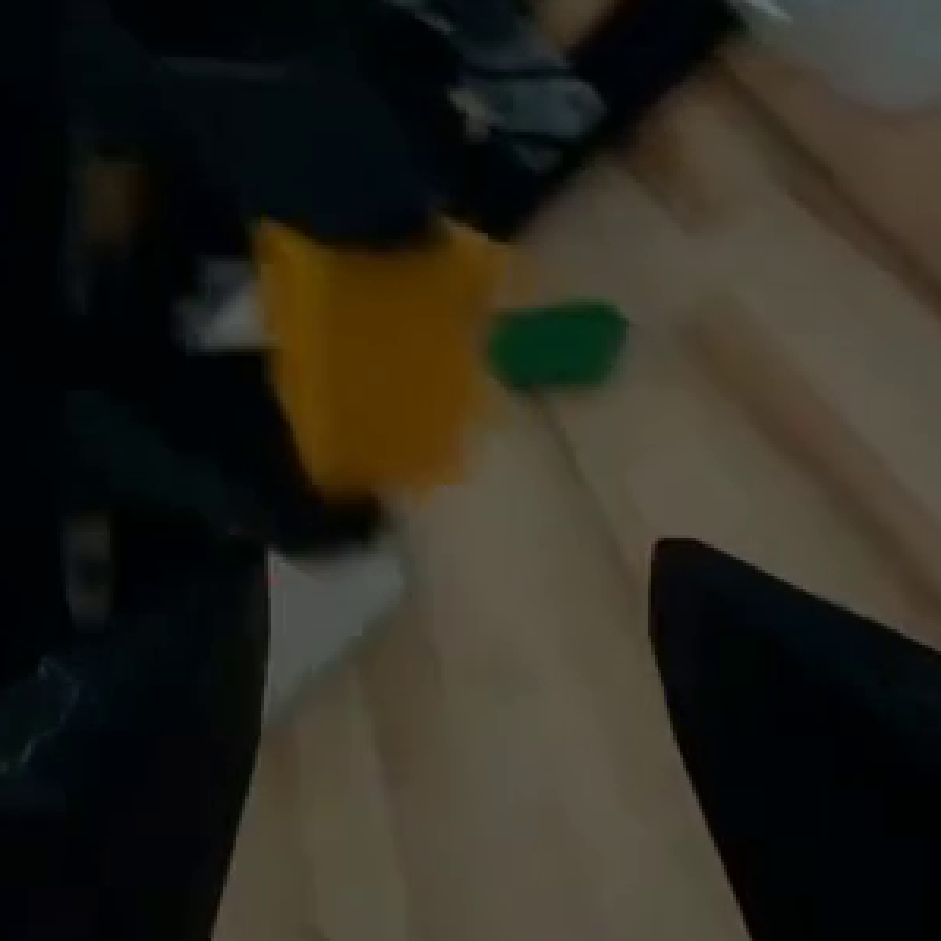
Q: If you number the objects in this photo along a horizontal line so that the green block at pixel (555, 347) gets a smaller number than the yellow block at pixel (372, 313), do you start counting from the left or right?
A: right
Q: After trading the spots of the green block at pixel (555, 347) and the yellow block at pixel (372, 313), which way would the yellow block at pixel (372, 313) have moved in the picture, right or left?
A: right
Q: Would the yellow block at pixel (372, 313) need a longer hook than the green block at pixel (555, 347) to pull it in to the camera?
A: no
Q: If the only one of the yellow block at pixel (372, 313) and the green block at pixel (555, 347) left unmoved is the one nearest the lens, is the yellow block at pixel (372, 313) left unmoved?
A: yes
